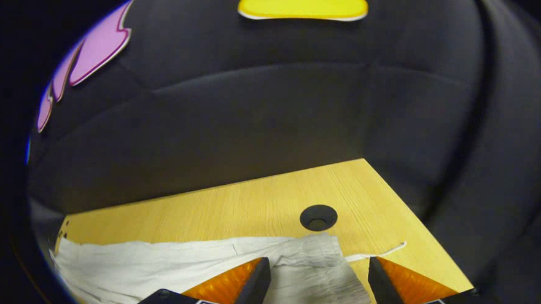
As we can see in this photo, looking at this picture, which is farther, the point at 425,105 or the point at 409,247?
the point at 425,105

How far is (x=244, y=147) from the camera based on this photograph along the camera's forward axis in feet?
1.110

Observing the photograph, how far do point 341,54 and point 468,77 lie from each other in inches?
12.45

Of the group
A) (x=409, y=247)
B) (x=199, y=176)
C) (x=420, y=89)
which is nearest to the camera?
(x=409, y=247)

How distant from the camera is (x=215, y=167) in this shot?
365 millimetres

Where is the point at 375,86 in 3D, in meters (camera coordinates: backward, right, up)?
(-0.271, 0.161, 0.128)

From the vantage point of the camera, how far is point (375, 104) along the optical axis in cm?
29.5

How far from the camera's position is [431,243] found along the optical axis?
7.29 inches

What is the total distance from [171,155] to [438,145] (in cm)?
59.3

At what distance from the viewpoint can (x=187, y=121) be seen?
286 mm

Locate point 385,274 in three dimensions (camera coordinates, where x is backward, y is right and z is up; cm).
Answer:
(-8.7, 7.1, -9.0)

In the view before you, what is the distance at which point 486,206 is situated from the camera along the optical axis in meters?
0.216

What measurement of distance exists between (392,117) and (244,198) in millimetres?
341

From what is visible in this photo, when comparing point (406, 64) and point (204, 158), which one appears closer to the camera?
point (406, 64)

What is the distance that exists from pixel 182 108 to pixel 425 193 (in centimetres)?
59.7

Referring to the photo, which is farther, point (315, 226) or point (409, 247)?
point (315, 226)

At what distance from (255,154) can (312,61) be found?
202mm

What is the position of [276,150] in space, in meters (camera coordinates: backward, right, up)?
(-0.353, 0.011, 0.003)

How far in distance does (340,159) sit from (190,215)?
0.340 metres

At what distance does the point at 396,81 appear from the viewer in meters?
0.262

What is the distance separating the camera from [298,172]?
415 millimetres

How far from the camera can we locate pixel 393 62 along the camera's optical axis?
9.41 inches

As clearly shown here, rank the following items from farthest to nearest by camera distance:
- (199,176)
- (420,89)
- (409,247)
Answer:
(199,176)
(420,89)
(409,247)
